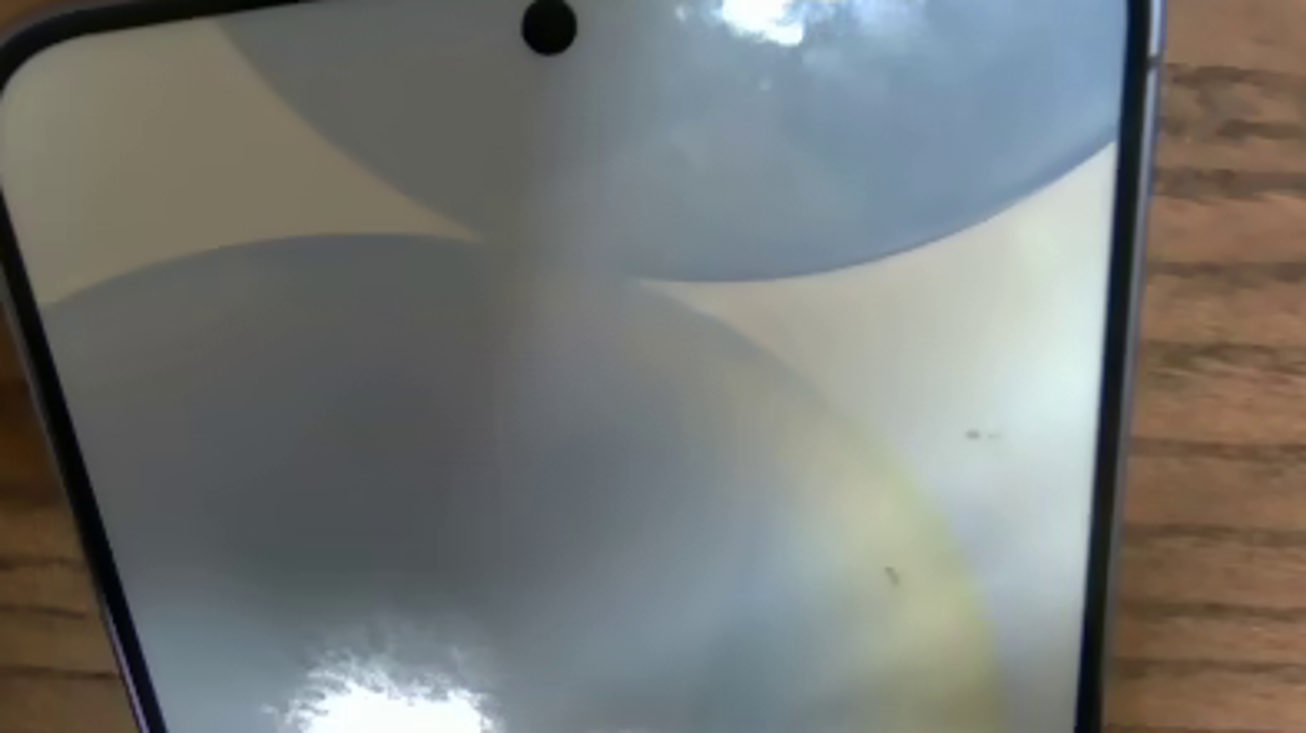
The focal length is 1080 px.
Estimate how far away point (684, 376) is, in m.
0.07
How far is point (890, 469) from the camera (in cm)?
7.8
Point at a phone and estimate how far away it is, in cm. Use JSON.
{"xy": [565, 253], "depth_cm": 7.1}
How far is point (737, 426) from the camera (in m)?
0.08
